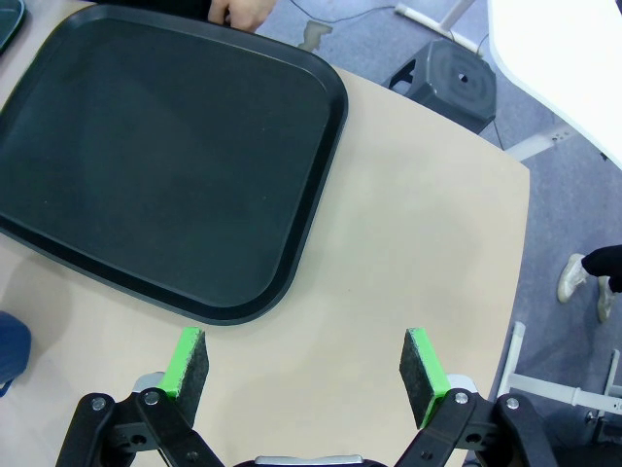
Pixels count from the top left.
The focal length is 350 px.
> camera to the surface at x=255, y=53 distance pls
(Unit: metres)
Approximately 0.312 m.
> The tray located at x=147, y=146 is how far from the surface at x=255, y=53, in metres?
Approximately 0.140 m.
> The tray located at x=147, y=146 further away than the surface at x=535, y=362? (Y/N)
N.
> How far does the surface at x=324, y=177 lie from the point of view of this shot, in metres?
Approximately 0.301 m.
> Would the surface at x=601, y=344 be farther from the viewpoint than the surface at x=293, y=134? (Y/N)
Y.
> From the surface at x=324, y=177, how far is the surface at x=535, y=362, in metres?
Approximately 1.508 m.
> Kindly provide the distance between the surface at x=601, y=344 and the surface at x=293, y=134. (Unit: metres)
Approximately 2.056 m.
